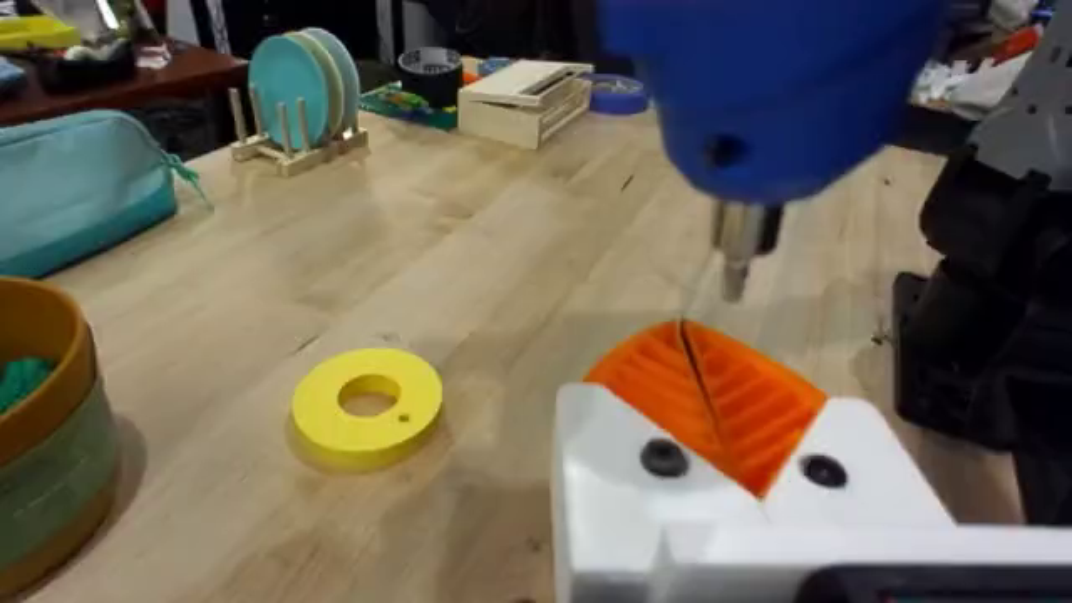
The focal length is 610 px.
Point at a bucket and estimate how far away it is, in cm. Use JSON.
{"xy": [42, 439], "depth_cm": 24.8}
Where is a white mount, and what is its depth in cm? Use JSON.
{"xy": [871, 494], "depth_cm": 11.1}
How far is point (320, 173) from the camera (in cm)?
66.1
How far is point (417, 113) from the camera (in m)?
0.81
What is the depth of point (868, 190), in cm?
69.8
